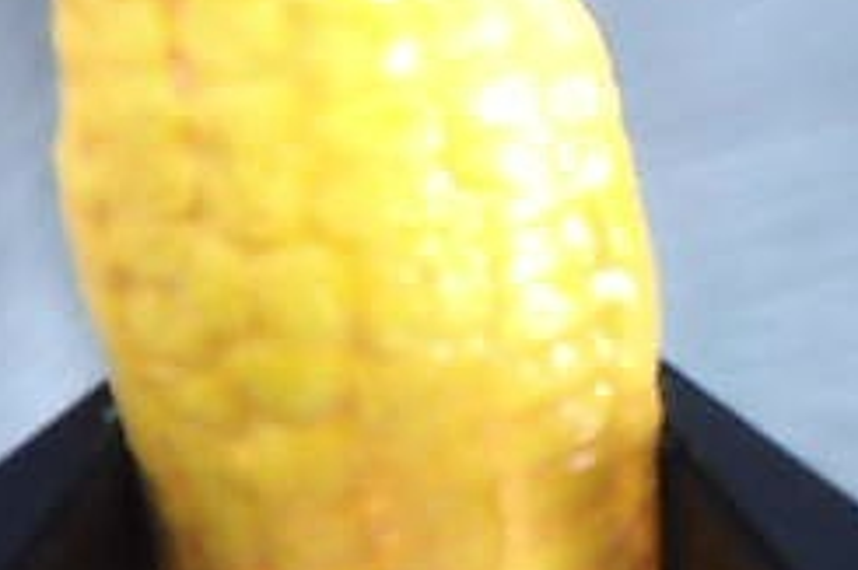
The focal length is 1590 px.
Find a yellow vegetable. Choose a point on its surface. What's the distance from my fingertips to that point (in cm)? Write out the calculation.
Where the fingertips would meet: at (397, 410), depth ≈ 13.3 cm
Yellow vegetable: at (337, 267), depth ≈ 9.9 cm
Ahead = object depth − fingertip depth = 9.9 − 13.3 = -3.4 cm
Right of the fingertips ≈ -0.4 cm
Down from the fingertips ≈ -1.6 cm
Total distance = √(ahead² + right² + down²) = √((-3.4)² + (-0.4)² + (-1.6)²) = 3.8 cm
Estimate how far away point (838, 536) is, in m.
0.098
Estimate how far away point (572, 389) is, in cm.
10.4
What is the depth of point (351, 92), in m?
0.099
